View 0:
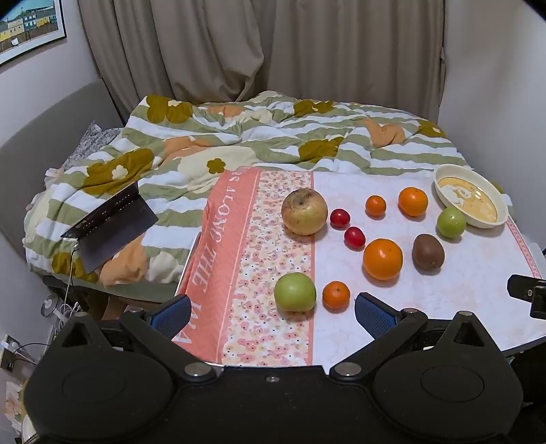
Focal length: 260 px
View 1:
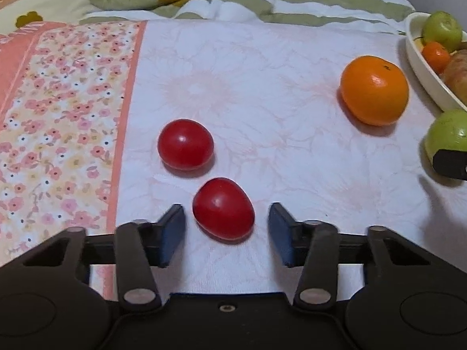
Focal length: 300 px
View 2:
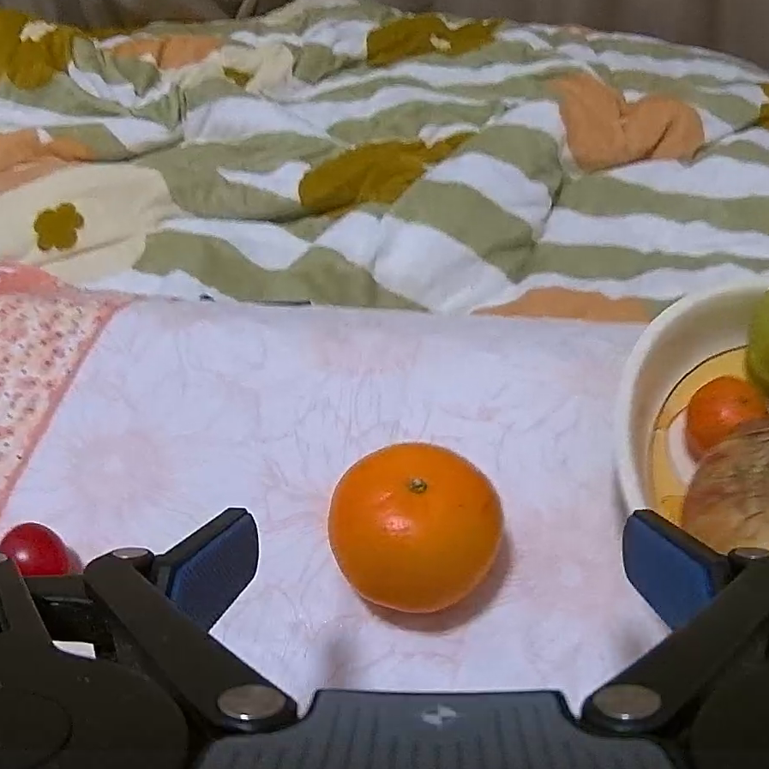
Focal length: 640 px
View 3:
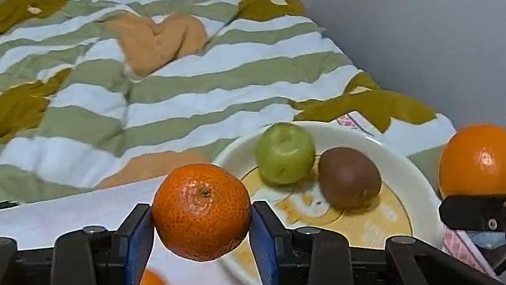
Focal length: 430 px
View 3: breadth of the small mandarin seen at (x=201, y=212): 33 mm
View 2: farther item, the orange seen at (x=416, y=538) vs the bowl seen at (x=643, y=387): the bowl
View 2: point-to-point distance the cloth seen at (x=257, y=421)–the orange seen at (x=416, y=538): 108 mm
